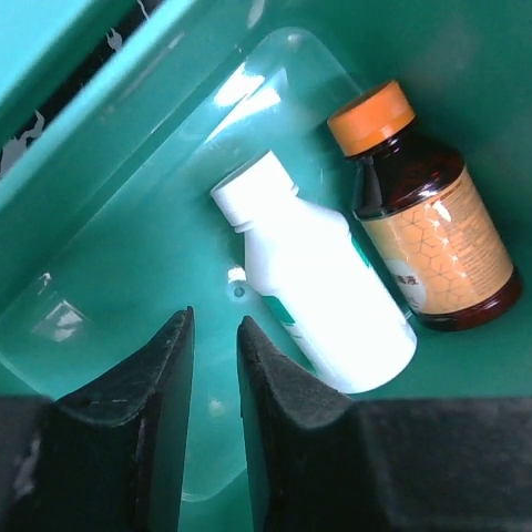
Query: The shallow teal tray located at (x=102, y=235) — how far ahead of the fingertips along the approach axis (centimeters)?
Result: 5.1 cm in the pointing direction.
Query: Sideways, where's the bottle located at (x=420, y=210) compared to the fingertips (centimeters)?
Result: That's 7.4 cm right.
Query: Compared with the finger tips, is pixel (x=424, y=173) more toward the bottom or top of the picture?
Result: Pixel (x=424, y=173) is closer to the top edge than the finger tips.
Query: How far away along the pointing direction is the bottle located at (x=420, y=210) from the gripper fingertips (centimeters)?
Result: About 3.5 cm, forward only.
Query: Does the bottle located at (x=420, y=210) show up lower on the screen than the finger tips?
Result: No.
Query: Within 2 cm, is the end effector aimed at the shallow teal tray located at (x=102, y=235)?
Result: No
